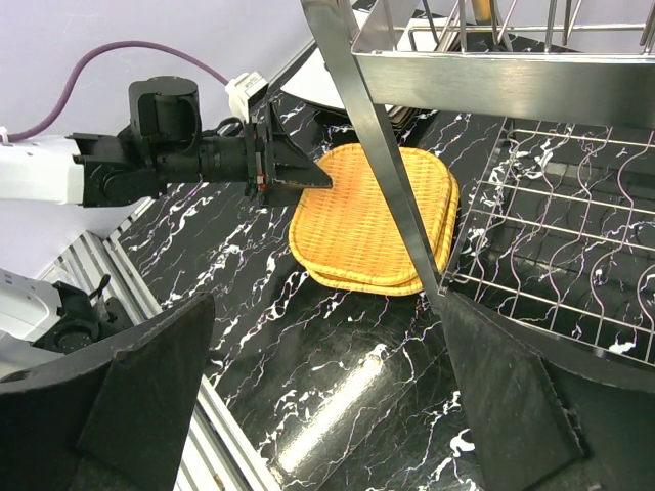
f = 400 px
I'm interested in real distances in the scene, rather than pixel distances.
As the crow flies, pixel (30, 163) to pixel (607, 324) is 59.5 cm.
Measured from the camera, pixel (272, 171) is 46.0 cm away.
The camera sees pixel (39, 227) at a depth of 75.6 cm.
Out of pixel (341, 361) and pixel (30, 163), the one further from the camera is pixel (341, 361).
Out of pixel (83, 24) and pixel (607, 324), closest to the camera is pixel (607, 324).
